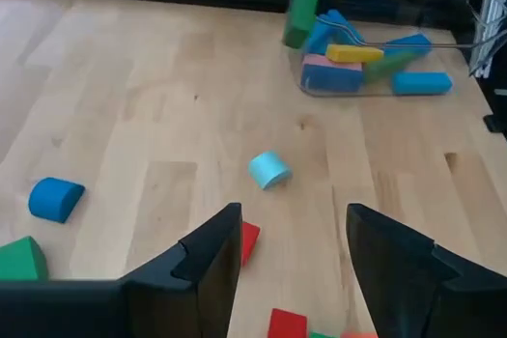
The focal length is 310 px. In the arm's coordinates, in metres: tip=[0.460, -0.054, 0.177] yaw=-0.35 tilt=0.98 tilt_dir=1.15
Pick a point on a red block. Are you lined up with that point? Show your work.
Red block: pixel (289, 323)
Where the gripper would land if lowered vertically: (253, 319)
Gap right in the picture ≈ 0.027 m
Gap up in the picture ≈ -0.004 m
Picture right, in the arm's axes = (cos(yaw), sin(yaw)) = (cos(-0.35), sin(-0.35)) = (0.939, -0.343)
Picture up, in the arm's axes = (-sin(yaw), cos(yaw)) = (0.343, 0.939)
Move = gap right * picture right + gap up * picture up = 0.027 * (0.939, -0.343) + (-0.004) * (0.343, 0.939) = (0.024, -0.013) m
Target = tip + move = (0.460, -0.054) + (0.024, -0.013) = (0.484, -0.067) m
Length of the move = sqrt(0.024^2 + (-0.013)^2) = 0.027 m
Lined up (within 0.02 m)? 0.027 >= 0.02, so no
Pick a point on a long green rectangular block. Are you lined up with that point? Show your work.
Long green rectangular block: pixel (297, 33)
Where the gripper would land if lowered vertically: (253, 319)
Gap right in the picture ≈ 0.012 m
Gap up in the picture ≈ 0.142 m
Picture right, in the arm's axes = (cos(yaw), sin(yaw)) = (cos(-0.35), sin(-0.35)) = (0.939, -0.343)
Picture up, in the arm's axes = (-sin(yaw), cos(yaw)) = (0.343, 0.939)
Move = gap right * picture right + gap up * picture up = 0.012 * (0.939, -0.343) + 0.142 * (0.343, 0.939) = (0.060, 0.129) m
Target = tip + move = (0.460, -0.054) + (0.060, 0.129) = (0.520, 0.075) m
Length of the move = sqrt(0.060^2 + 0.129^2) = 0.142 m
Lined up (within 0.02 m)? 0.142 >= 0.02, so no
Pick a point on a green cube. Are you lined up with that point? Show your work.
Green cube: pixel (16, 261)
Where the gripper would land if lowered vertically: (253, 319)
Gap right in the picture ≈ -0.185 m
Gap up in the picture ≈ 0.032 m
Picture right, in the arm's axes = (cos(yaw), sin(yaw)) = (cos(-0.35), sin(-0.35)) = (0.939, -0.343)
Picture up, in the arm's axes = (-sin(yaw), cos(yaw)) = (0.343, 0.939)
Move = gap right * picture right + gap up * picture up = -0.185 * (0.939, -0.343) + 0.032 * (0.343, 0.939) = (-0.163, 0.094) m
Target = tip + move = (0.460, -0.054) + (-0.163, 0.094) = (0.297, 0.040) m
Length of the move = sqrt((-0.163)^2 + 0.094^2) = 0.188 m
Lined up (within 0.02 m)? 0.188 >= 0.02, so no
